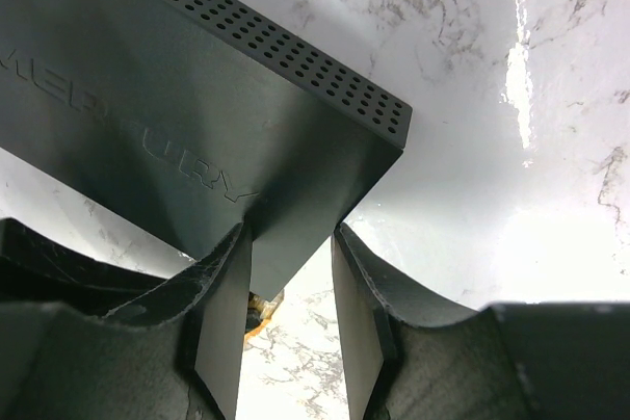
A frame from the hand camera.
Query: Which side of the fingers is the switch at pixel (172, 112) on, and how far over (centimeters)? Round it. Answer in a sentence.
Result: My estimate is 4 cm to the left.
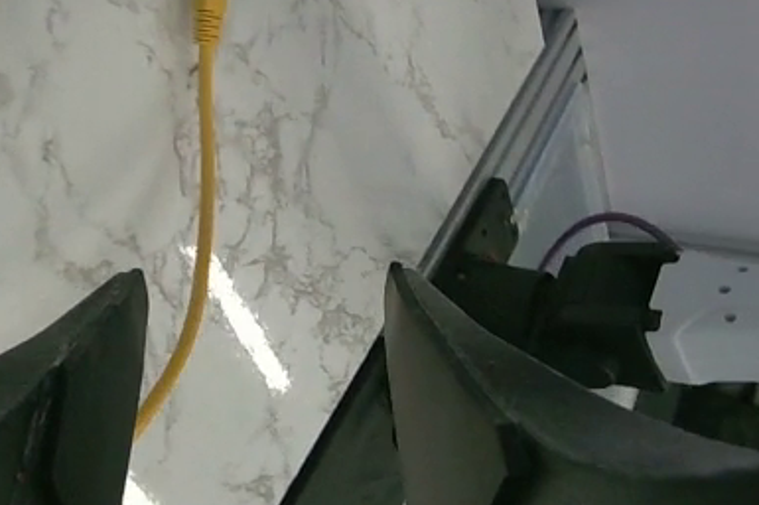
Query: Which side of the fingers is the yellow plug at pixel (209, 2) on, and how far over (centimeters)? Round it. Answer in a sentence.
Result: My estimate is 2 cm to the left.
